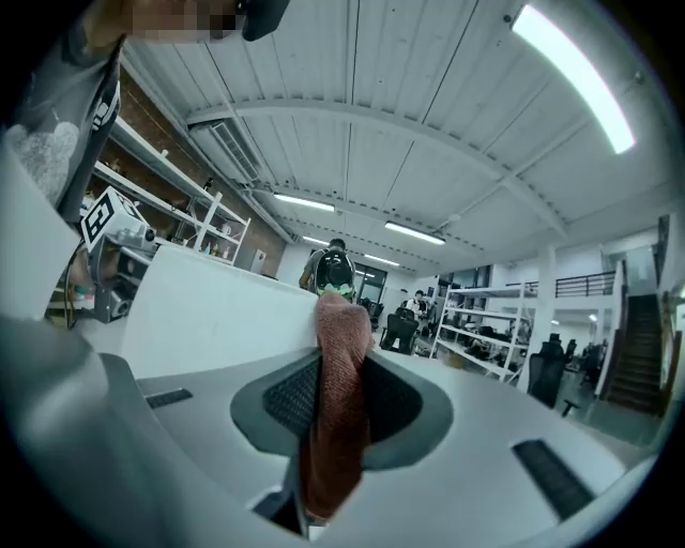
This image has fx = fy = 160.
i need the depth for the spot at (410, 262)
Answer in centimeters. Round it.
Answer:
Approx. 499 cm.
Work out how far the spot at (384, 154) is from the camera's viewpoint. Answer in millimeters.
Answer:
Approx. 1769 mm.
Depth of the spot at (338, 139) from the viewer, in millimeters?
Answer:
Approx. 1734 mm.
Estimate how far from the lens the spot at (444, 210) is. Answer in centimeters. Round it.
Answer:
Approx. 238 cm.
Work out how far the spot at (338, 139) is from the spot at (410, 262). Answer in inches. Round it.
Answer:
Approx. 164 in.
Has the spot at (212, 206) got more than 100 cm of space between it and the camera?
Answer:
Yes.
